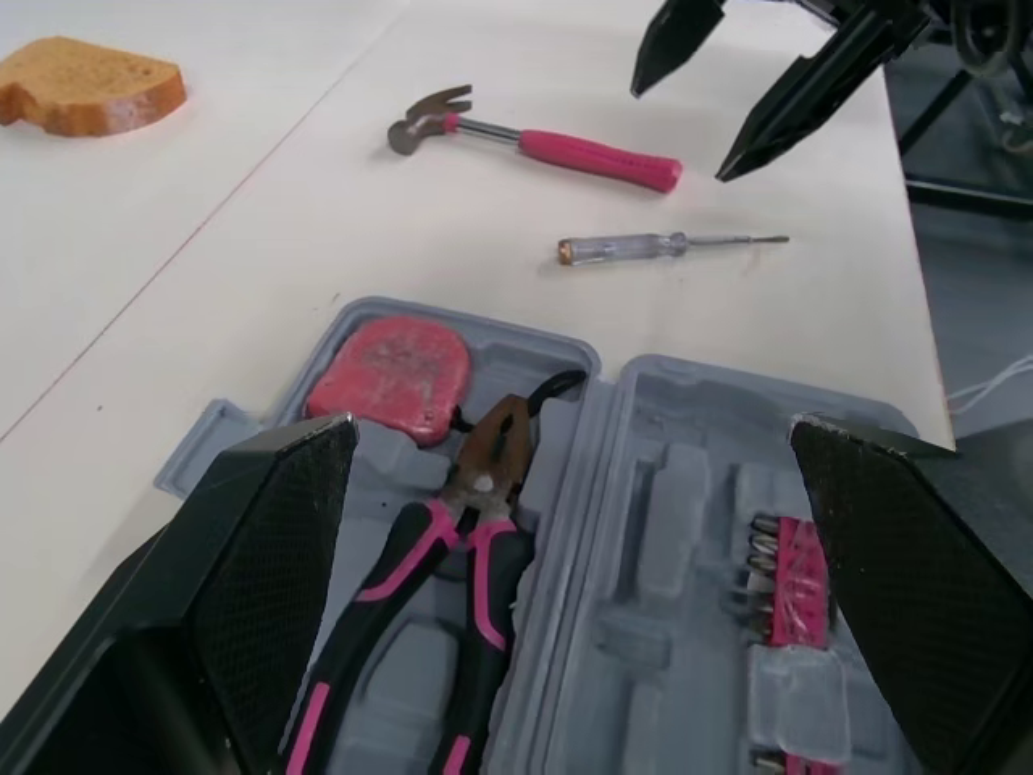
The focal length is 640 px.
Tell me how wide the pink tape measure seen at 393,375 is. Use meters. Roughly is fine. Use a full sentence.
The pink tape measure seen at 393,375 has a width of 0.06 meters.

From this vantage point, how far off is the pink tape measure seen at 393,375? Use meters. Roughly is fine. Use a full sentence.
The pink tape measure seen at 393,375 sits 0.27 meters from the camera.

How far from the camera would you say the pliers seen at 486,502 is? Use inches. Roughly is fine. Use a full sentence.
From where the picture was taken, the pliers seen at 486,502 is about 9 inches away.

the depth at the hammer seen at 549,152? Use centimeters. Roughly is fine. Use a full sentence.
From the lens, the hammer seen at 549,152 is about 40 centimeters away.

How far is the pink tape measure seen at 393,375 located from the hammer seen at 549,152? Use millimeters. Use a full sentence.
The direct distance between the pink tape measure seen at 393,375 and the hammer seen at 549,152 works out to 203 millimeters.

